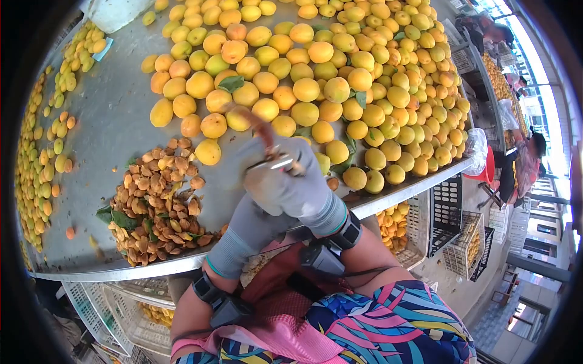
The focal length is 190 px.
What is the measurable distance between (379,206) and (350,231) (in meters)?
0.141

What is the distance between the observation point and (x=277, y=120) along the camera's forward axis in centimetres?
29.7

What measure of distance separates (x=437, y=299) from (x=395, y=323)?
0.072 meters

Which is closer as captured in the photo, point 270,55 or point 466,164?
point 270,55

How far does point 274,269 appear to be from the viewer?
1.399 feet

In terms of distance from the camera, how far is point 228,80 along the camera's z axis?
9.99 inches

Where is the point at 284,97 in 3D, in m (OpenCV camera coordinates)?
(-0.026, -0.154, 0.287)

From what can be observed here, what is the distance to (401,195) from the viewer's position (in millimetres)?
349

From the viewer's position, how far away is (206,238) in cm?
28.9

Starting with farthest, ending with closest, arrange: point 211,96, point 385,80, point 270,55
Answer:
point 385,80, point 270,55, point 211,96

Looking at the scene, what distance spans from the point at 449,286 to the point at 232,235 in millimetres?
2062

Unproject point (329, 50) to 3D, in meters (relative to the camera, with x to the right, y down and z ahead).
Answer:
(0.054, -0.251, 0.268)

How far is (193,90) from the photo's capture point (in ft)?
0.793

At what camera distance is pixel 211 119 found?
250mm

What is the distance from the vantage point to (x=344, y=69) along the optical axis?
0.318 m

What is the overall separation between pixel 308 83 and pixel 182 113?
0.218 meters

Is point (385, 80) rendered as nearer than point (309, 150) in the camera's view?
No

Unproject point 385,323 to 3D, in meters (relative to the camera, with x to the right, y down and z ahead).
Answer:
(0.110, 0.172, 0.173)

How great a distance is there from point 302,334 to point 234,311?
0.335ft

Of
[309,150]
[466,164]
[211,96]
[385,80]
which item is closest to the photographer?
[309,150]

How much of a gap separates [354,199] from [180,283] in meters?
0.372

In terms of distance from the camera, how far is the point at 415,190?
0.359 meters
